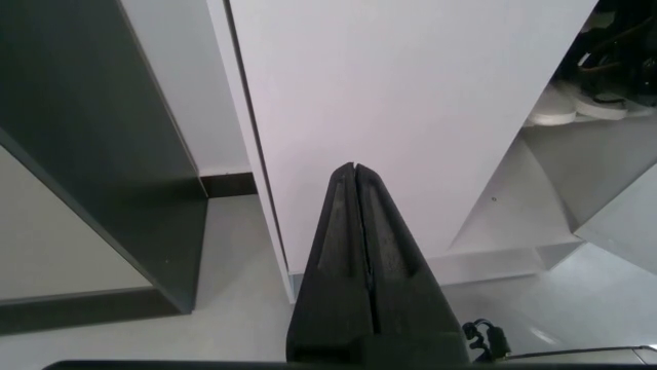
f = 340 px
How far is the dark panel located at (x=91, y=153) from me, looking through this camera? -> Roughly 34.1 cm from the viewpoint.
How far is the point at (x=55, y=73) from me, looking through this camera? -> Roughly 29.8 cm from the viewpoint.
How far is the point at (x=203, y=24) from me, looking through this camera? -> Roughly 44.9 cm from the viewpoint.
